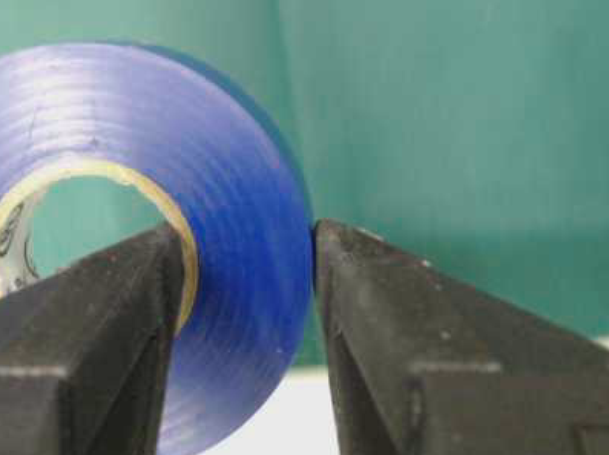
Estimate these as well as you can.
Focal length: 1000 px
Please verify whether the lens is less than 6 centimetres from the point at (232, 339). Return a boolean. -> False
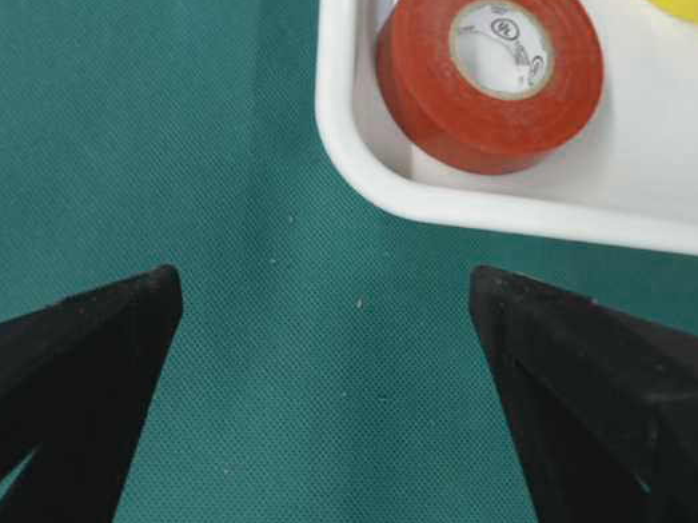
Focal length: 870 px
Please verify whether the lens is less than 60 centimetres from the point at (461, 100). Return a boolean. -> True
